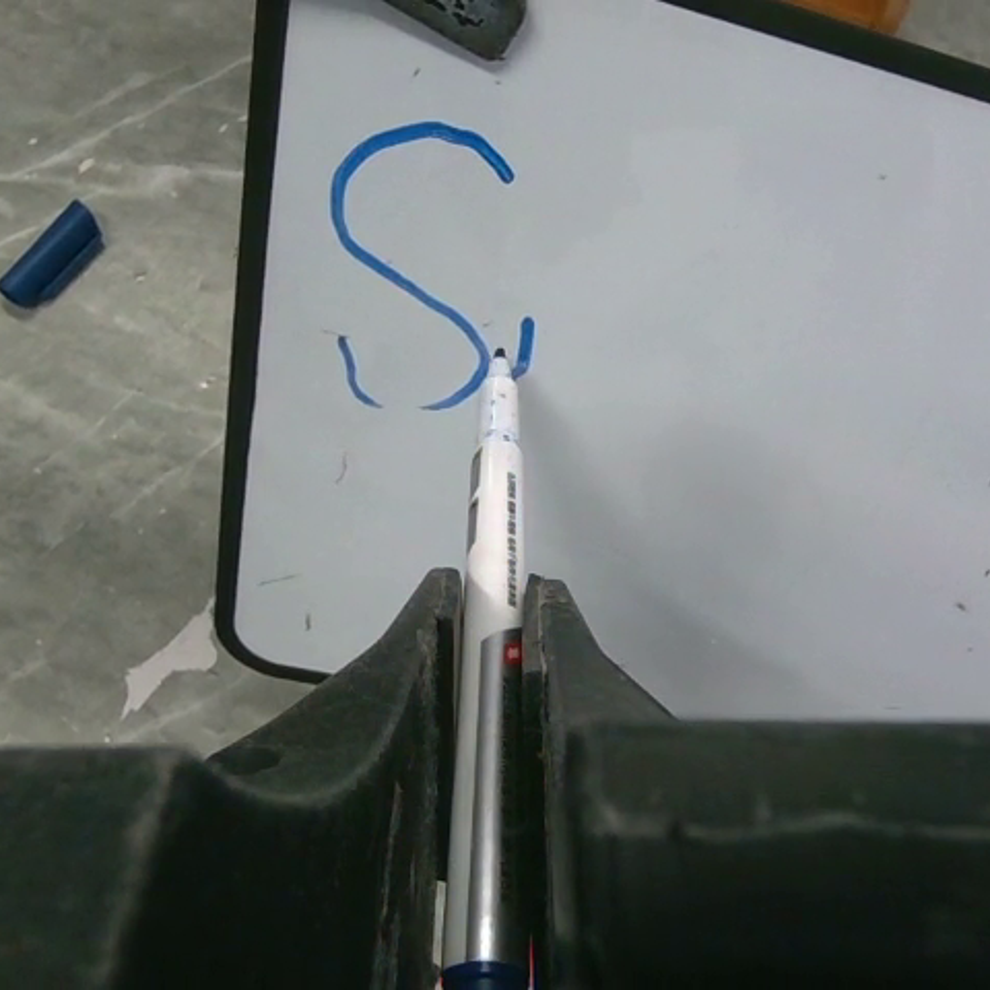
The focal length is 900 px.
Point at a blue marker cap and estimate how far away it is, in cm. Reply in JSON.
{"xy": [69, 242], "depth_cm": 30.9}
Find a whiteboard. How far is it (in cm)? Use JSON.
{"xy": [962, 421], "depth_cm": 21.9}
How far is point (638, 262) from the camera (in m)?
0.19
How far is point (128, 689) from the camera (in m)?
0.28
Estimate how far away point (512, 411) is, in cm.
18.1
